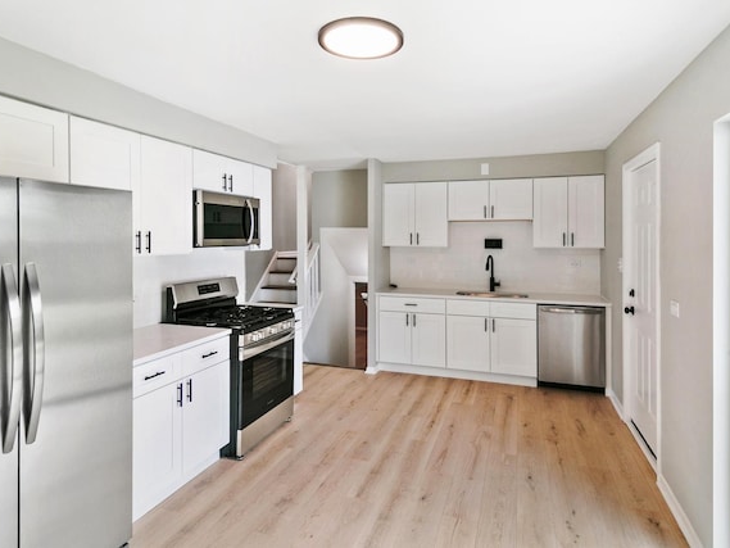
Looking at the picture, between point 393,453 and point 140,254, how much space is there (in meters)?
2.17

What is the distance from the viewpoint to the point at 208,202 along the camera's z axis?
3.37 m

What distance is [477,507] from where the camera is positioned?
8.55 feet

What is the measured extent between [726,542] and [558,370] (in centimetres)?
261

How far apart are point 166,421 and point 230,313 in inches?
45.5

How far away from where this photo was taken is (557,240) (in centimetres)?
478

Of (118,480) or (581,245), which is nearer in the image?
(118,480)

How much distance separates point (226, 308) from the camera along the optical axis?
387cm

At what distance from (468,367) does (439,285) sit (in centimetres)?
108

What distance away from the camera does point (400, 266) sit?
571 centimetres

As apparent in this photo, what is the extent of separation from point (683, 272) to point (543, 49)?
4.46 ft

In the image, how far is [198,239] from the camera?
330cm

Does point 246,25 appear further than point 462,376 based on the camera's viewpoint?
No

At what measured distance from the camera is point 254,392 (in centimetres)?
335

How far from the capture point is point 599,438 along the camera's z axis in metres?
3.49

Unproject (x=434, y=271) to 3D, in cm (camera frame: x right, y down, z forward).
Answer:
(84, -3, 556)

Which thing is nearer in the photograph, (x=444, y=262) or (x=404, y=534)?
(x=404, y=534)

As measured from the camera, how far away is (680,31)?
1.99 m

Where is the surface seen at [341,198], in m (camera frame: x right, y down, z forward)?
(-0.30, -0.99, 6.00)

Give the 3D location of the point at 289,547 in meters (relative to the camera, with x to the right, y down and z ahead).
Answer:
(-0.37, 1.35, 2.27)

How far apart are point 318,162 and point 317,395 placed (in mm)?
2613

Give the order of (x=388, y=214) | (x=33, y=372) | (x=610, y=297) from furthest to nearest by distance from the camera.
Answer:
(x=388, y=214) > (x=610, y=297) > (x=33, y=372)

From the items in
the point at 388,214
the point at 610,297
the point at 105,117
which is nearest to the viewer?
the point at 105,117
